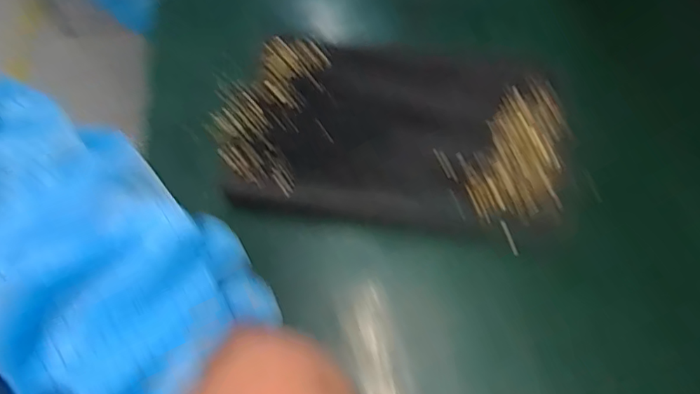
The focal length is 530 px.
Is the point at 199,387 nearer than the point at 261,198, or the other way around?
the point at 199,387

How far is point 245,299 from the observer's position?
0.23 meters

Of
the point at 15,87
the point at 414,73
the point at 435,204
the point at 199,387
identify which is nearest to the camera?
the point at 199,387

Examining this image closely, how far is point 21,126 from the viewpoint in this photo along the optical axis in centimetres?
24.2

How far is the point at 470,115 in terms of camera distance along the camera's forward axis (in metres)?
0.39

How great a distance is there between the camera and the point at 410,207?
14.75 inches

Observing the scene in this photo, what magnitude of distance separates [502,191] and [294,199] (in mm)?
147

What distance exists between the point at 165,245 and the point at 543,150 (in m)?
0.29

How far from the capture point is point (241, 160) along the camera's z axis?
0.38m

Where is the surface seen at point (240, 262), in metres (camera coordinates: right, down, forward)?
(-0.050, 0.030, 0.240)

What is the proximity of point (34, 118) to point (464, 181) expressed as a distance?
0.864 feet

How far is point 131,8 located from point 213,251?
72.2 cm

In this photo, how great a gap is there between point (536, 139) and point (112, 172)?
0.959ft

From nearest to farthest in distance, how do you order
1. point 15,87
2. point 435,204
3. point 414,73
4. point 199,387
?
point 199,387
point 15,87
point 435,204
point 414,73

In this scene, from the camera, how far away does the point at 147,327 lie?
0.19 meters

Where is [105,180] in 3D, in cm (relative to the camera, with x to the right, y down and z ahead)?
(-11.1, -0.7, 24.0)

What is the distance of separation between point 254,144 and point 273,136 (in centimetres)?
1.6

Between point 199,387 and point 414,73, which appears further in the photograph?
point 414,73

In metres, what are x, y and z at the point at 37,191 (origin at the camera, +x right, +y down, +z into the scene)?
(-0.134, -0.003, 0.226)

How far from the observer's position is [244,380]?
0.639 feet

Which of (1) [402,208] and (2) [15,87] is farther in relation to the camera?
(1) [402,208]

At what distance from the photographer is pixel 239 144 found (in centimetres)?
38.8

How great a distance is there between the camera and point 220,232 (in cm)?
24.1
